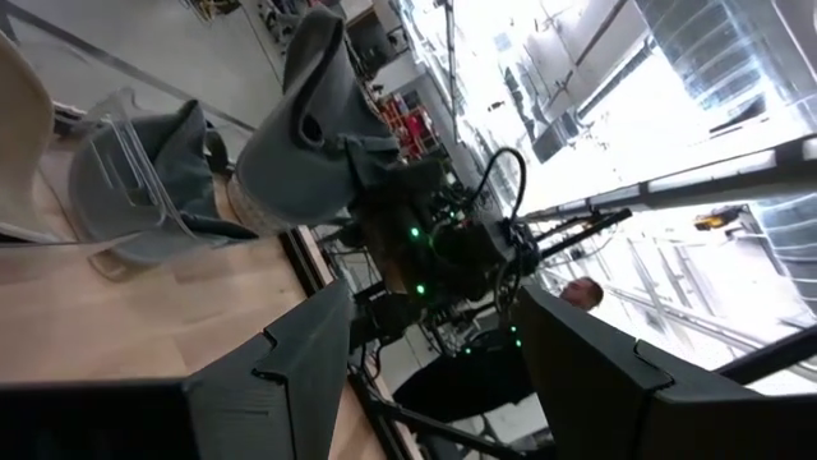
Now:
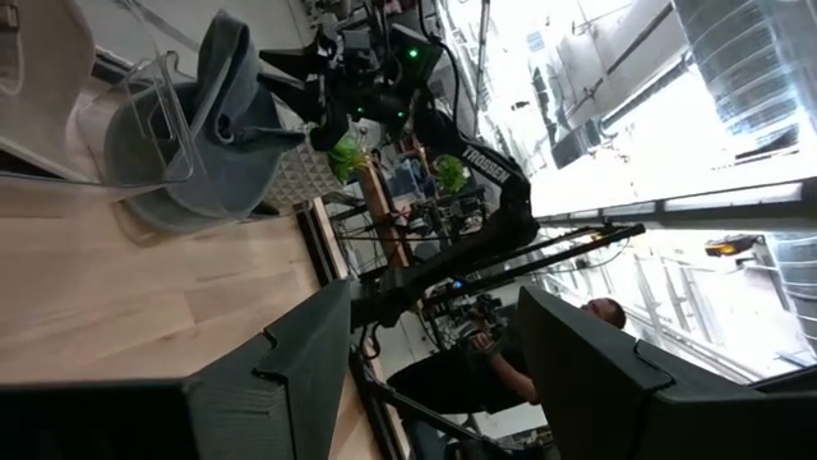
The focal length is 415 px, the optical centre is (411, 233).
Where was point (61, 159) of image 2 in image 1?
[30, 221]
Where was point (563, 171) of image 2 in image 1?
[546, 165]
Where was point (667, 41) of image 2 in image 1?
[628, 27]
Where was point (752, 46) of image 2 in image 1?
[710, 23]
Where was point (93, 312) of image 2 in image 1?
[79, 369]
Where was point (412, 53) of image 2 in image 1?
moved
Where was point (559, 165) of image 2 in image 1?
[542, 160]
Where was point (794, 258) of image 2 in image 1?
[780, 223]
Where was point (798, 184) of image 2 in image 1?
[771, 151]
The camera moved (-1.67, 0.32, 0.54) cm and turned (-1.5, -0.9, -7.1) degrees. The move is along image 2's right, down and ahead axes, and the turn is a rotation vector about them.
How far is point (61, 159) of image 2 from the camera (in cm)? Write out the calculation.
In image 1: (30, 221)
Lens distortion: small
Corrected for the turn = (30, 221) rotated by (1.5, 0.9, 7.1) degrees = (46, 164)
Shift in x = 46 - 61 = -15 px
Pixels from centre = 46 - 411 = -365 px
Depth = (focal length · move right - pixels from centre · move ahead) / shift = (415 · (-1.67) - (-365) · 0.54) / (-15) = (-693.05 - (-197.1)) / (-15) = -495.95 / (-15) = 33.1 cm
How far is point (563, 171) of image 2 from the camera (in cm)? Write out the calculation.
In image 1: (546, 165)
Lens distortion: small
Corrected for the turn = (546, 165) rotated by (1.5, 0.9, 7.1) degrees = (562, 171)
Shift in x = 562 - 563 = -1 px, too small to triangulate
Depth ≈ 521.7 cm
